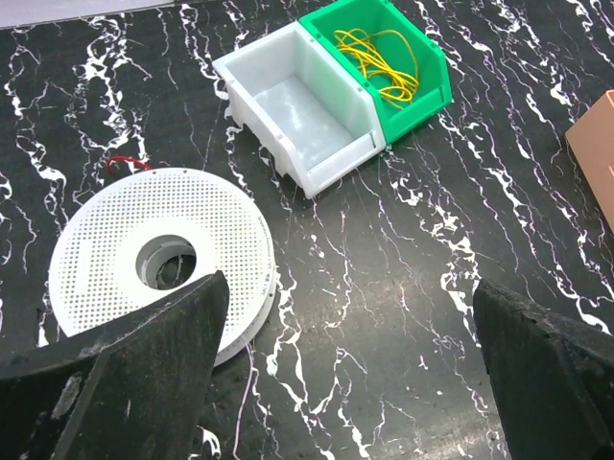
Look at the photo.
> left or right: which way must the white perforated spool at pixel (174,201) be moved to line up with the gripper? Answer in JSON.
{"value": "right"}
> Quick check: is the white bin at pixel (300,103) to the right of the end effector? Answer in JSON.
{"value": false}
> Compared with the white perforated spool at pixel (174,201), is the white bin at pixel (300,103) down or up in the picture? Answer in JSON.
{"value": "up"}
